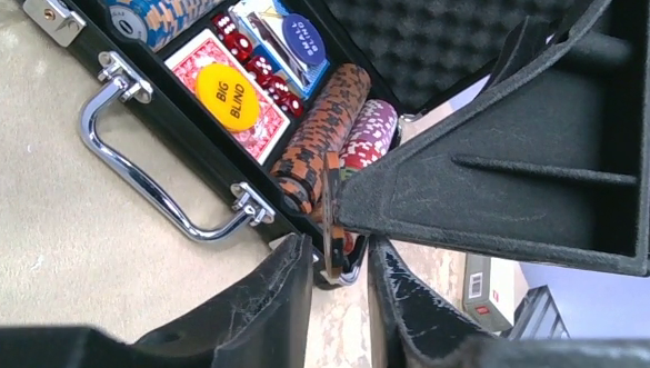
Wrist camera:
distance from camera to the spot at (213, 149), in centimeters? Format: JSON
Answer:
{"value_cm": 29.4}
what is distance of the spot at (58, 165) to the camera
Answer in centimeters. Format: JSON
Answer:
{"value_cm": 25.9}
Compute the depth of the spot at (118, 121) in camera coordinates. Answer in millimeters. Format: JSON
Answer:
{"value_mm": 291}
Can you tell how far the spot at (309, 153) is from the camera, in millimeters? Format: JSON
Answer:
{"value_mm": 342}
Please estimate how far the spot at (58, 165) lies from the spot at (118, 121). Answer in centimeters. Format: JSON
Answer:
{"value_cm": 4.5}
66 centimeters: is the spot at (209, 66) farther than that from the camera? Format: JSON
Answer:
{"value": false}
